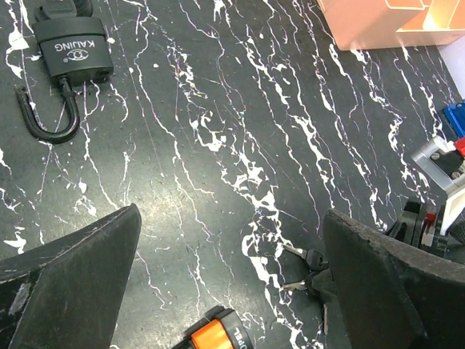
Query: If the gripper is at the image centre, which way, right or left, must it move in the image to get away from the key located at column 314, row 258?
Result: left
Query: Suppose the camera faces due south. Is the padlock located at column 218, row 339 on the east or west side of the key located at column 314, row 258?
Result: east
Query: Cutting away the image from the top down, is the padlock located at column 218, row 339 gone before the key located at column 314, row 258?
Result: no
